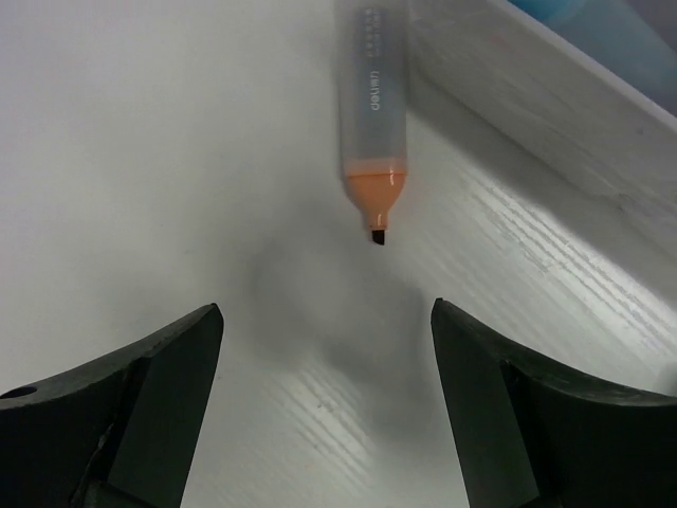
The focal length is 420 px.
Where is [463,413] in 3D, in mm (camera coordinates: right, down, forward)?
(33, 42, 112)

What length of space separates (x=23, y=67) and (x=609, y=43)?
234 millimetres

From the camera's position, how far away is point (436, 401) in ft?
0.53

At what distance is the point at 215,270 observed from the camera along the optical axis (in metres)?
0.17

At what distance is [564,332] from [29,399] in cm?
15.9

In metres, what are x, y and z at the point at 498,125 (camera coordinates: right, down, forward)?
(0.056, -0.047, 0.147)

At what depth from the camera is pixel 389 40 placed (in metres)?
0.15

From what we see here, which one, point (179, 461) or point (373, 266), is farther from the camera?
point (373, 266)

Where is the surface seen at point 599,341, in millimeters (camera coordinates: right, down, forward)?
(94, 31, 151)

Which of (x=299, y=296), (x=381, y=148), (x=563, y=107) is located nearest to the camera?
(x=563, y=107)

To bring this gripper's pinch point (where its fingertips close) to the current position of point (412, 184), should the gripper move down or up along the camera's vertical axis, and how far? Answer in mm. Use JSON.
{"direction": "up", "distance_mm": 47}

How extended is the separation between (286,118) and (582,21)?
10.8cm

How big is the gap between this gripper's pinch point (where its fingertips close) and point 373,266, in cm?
2.8

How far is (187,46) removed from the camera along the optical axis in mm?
169

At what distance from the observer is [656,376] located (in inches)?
5.86

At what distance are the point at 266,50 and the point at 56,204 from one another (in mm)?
115

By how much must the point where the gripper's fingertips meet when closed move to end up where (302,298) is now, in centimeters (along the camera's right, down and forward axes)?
(-1.0, -0.2, 1.9)

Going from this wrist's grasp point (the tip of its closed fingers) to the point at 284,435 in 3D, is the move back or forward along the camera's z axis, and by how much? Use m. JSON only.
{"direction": "forward", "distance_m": 0.025}

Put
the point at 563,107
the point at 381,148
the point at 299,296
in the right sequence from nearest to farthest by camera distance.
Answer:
1. the point at 563,107
2. the point at 381,148
3. the point at 299,296

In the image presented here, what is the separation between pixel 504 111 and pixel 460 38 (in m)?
0.03

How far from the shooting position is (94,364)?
91mm

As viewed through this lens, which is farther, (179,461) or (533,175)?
(533,175)

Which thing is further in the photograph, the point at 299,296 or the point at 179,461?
the point at 299,296

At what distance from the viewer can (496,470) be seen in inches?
3.47

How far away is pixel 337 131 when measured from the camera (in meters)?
0.16

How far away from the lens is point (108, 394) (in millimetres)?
77

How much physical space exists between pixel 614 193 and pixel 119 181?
0.617ft
